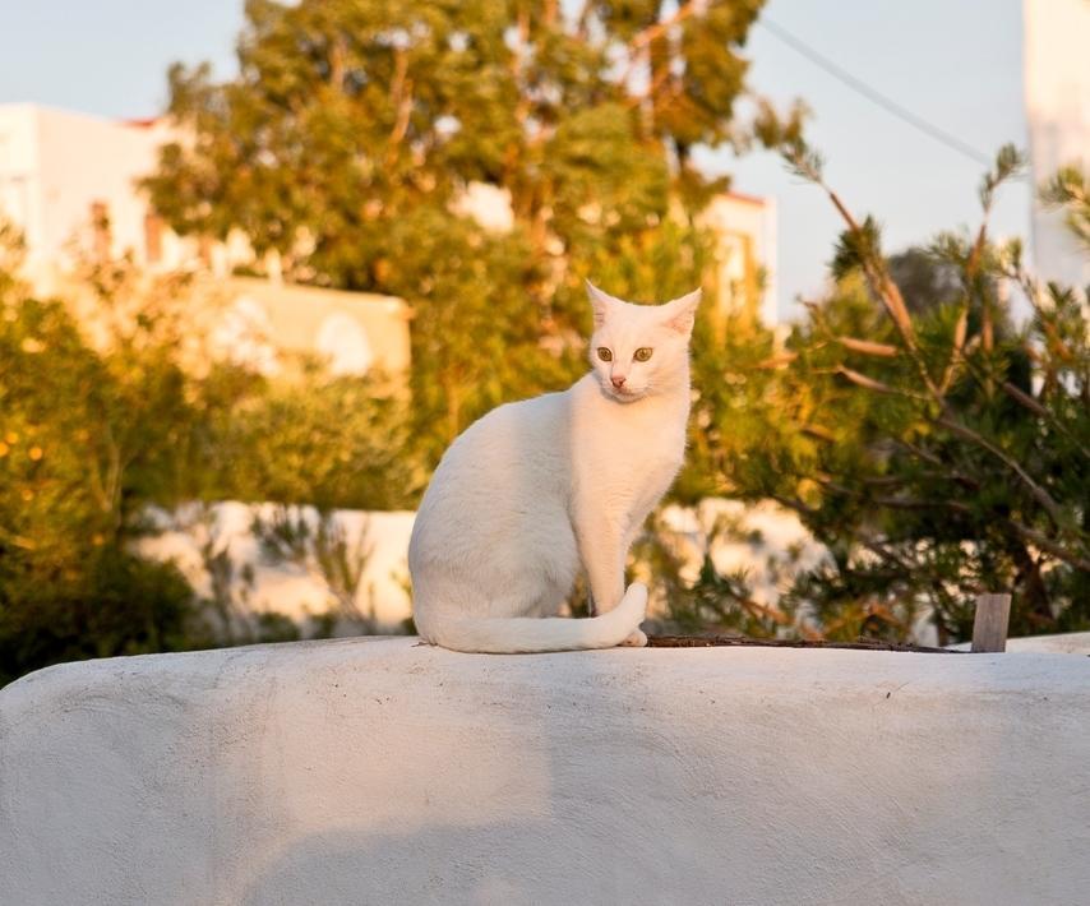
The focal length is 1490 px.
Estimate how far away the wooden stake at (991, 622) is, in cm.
294.3
